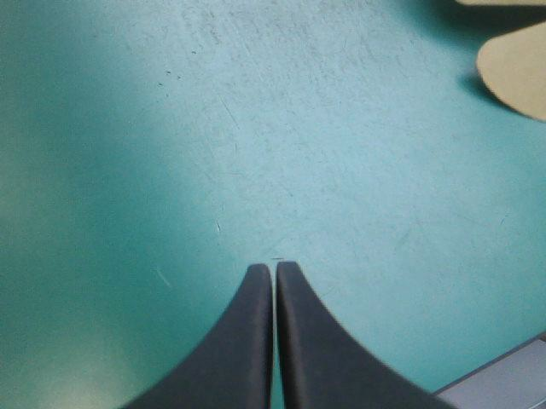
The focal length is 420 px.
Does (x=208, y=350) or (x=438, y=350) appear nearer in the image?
(x=208, y=350)

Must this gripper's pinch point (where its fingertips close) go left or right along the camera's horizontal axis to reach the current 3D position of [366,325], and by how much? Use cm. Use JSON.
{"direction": "right", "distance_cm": 6.9}

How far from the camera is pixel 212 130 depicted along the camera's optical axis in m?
0.357

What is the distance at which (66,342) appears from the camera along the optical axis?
11.96 inches

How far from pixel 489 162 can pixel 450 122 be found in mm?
45

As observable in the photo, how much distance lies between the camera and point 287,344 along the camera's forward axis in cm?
8.4

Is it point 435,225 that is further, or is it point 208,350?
point 435,225

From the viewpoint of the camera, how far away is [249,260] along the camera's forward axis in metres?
0.323

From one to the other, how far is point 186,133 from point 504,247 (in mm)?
268

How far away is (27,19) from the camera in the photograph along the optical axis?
15.45 inches

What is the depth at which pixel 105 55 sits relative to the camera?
1.248 ft

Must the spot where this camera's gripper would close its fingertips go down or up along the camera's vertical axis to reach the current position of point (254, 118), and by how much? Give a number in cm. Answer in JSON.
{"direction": "up", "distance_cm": 8.7}

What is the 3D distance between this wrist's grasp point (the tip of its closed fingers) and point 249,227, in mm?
212

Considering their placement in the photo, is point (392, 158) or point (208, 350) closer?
point (208, 350)

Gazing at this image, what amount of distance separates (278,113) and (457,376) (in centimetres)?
24.0

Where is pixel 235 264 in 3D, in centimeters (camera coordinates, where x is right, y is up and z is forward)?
(-2.6, -6.2, 32.2)

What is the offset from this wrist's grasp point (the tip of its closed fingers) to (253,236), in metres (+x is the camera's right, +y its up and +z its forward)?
(-0.014, -0.010, 0.209)

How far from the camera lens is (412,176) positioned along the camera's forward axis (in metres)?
0.345

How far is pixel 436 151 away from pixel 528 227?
0.296ft

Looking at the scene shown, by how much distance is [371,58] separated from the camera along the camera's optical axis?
0.382 meters

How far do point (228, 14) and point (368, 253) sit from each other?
25.2 cm

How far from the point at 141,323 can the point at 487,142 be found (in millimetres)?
310

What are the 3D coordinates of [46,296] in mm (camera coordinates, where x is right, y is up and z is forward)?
(-164, -83, 314)

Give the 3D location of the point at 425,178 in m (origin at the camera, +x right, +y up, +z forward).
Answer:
(0.127, 0.004, 0.345)

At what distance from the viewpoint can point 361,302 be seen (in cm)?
31.4
